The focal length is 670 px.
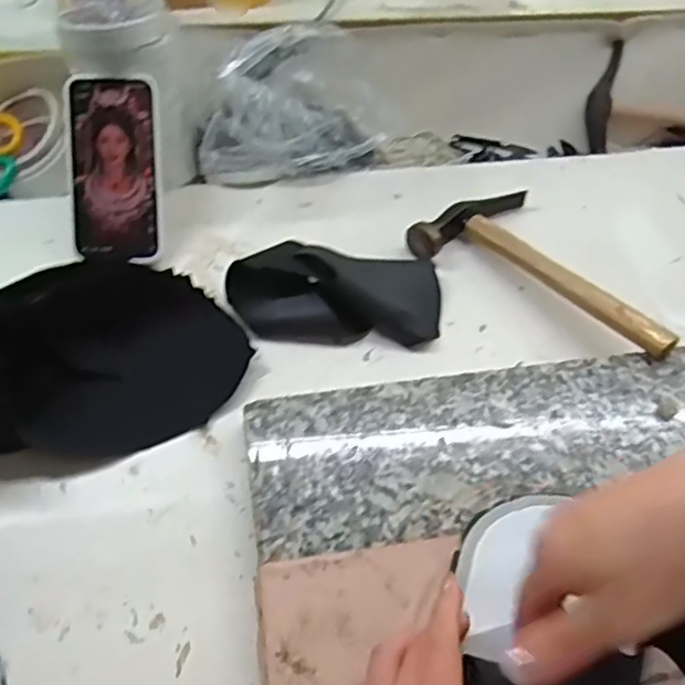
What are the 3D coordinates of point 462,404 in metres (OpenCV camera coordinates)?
(0.090, 0.047, 0.504)

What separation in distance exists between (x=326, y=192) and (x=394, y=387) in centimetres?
25.7

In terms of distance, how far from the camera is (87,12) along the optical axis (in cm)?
61.3

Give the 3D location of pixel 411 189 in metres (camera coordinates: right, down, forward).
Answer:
(0.071, -0.157, 0.690)

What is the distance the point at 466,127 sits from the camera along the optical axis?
794mm

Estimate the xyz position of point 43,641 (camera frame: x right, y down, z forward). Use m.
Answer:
(-0.184, 0.184, 0.416)

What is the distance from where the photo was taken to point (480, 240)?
25.21 inches

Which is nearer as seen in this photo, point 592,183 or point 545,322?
point 545,322

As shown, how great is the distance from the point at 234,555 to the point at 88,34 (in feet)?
1.487

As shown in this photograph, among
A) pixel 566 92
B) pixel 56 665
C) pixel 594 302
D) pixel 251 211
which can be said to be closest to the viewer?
pixel 56 665

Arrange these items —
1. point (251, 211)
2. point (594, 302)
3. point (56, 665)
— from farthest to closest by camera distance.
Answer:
1. point (251, 211)
2. point (594, 302)
3. point (56, 665)

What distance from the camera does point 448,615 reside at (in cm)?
35.6

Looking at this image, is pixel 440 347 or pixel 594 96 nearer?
pixel 440 347

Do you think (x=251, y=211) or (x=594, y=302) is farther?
(x=251, y=211)

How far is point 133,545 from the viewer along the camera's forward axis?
456 mm

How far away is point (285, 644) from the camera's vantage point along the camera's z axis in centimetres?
39.4

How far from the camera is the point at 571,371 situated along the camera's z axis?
1.732 feet

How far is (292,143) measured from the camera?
2.202 ft

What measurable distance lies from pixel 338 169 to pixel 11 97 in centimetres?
35.4

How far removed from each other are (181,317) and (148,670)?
261 mm

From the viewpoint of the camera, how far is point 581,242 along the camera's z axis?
2.173ft

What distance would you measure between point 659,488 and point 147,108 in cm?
52.2

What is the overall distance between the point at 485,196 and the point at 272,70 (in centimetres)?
25.0
